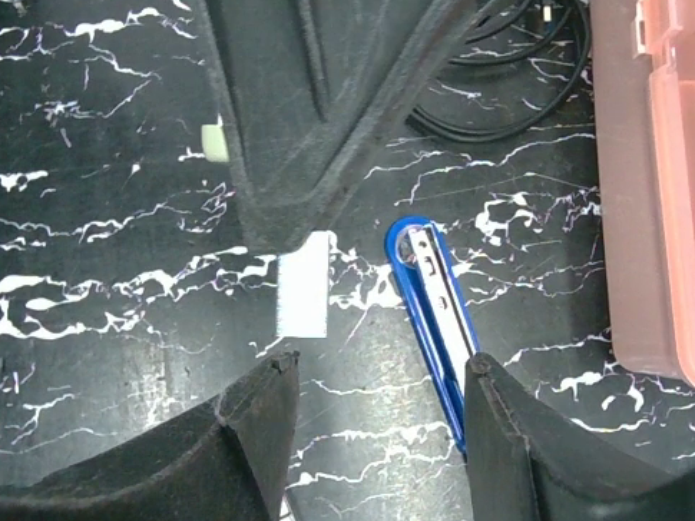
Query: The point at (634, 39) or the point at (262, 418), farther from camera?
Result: the point at (634, 39)
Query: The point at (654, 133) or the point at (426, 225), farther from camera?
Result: the point at (426, 225)
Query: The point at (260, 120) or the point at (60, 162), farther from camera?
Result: the point at (60, 162)
